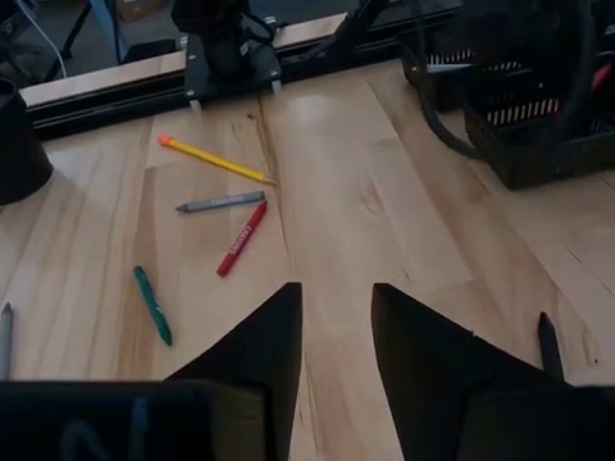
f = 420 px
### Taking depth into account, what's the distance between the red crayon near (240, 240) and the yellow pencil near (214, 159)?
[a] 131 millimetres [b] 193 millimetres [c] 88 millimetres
[a] 131 millimetres

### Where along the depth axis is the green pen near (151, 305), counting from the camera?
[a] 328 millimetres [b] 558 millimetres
[a] 328 millimetres

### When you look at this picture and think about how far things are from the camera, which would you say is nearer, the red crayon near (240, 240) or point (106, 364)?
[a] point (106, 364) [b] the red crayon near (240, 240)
[a] point (106, 364)

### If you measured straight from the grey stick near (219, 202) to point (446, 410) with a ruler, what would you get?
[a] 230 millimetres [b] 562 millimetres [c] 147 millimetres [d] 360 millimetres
[d] 360 millimetres

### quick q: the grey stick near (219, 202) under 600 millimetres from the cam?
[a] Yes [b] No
[a] Yes

